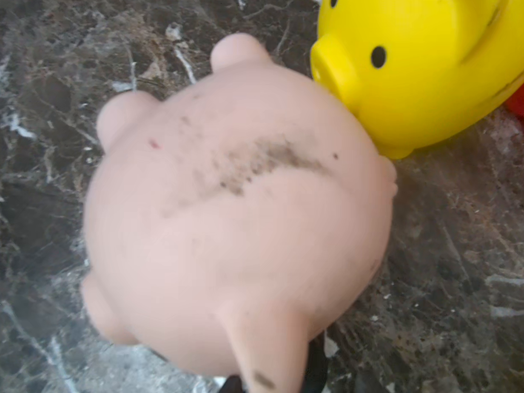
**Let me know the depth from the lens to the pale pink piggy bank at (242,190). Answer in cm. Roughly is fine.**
8 cm

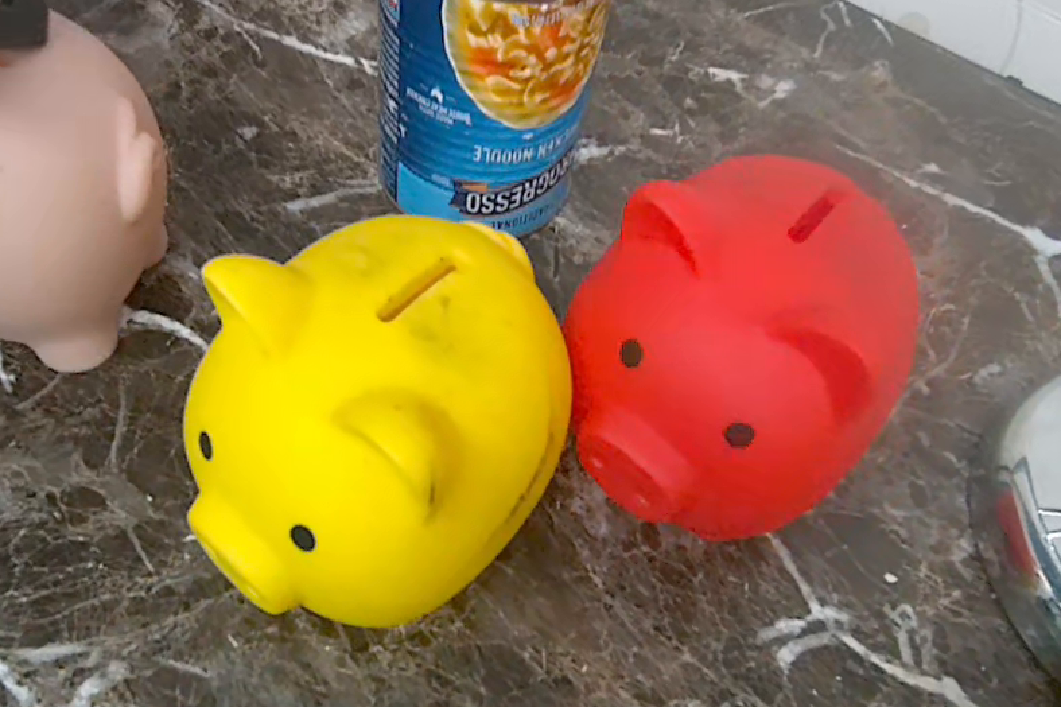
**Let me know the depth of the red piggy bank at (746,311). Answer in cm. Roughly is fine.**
24 cm

